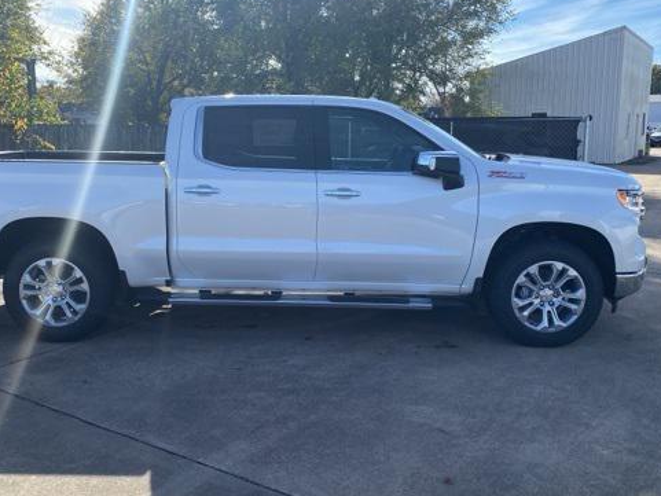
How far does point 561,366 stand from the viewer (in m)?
5.10

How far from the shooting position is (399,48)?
1945 centimetres

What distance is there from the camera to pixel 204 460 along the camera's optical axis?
364cm

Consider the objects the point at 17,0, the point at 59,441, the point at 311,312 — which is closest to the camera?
the point at 59,441

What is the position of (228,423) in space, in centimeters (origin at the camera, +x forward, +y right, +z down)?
(409, -61, 106)

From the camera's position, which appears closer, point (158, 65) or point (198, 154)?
point (198, 154)

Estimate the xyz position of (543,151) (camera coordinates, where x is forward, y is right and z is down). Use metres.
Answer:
(11.59, 3.62, -1.64)

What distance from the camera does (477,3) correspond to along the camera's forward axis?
65.9 ft

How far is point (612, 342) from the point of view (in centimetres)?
566

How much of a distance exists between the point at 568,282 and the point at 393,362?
1.55m

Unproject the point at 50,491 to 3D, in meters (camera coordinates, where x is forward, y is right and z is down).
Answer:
(3.32, -1.38, 1.20)

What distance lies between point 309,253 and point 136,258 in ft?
4.56

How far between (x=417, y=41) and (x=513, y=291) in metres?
15.5

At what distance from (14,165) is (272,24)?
42.4 feet

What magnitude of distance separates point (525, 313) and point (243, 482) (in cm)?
290

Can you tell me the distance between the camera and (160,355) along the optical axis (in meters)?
5.28

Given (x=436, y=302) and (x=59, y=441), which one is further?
(x=436, y=302)

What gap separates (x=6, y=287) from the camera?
5.39 metres

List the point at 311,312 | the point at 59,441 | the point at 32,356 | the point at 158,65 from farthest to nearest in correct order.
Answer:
the point at 158,65 → the point at 311,312 → the point at 32,356 → the point at 59,441

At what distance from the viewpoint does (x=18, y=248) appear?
219 inches

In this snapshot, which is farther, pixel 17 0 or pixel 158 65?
pixel 158 65

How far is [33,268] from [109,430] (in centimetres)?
201

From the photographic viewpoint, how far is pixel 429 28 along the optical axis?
19.5m
